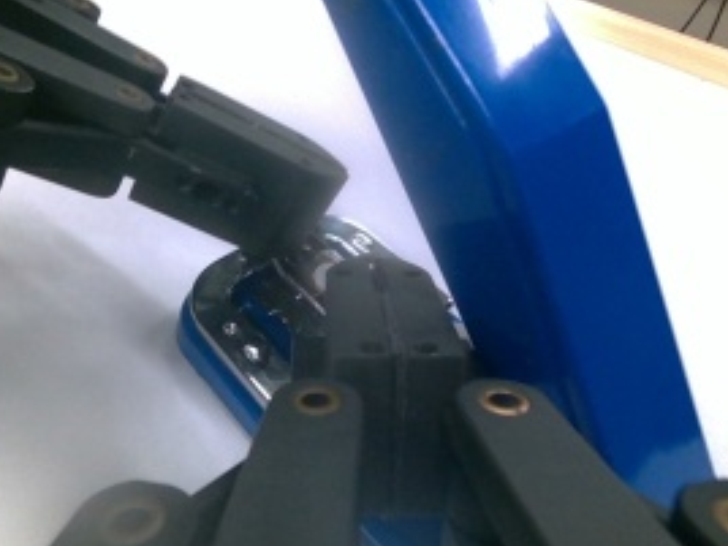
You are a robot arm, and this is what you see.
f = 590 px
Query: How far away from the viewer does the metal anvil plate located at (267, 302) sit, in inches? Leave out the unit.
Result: 5.5
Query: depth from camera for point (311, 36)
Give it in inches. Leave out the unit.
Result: 10.8
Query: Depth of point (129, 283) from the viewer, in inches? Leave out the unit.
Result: 6.4
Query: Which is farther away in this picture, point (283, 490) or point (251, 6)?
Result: point (251, 6)
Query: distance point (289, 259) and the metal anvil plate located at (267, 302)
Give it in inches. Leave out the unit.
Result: 0.5
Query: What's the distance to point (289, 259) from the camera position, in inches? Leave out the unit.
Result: 5.7
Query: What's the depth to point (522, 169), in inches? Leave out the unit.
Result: 2.7
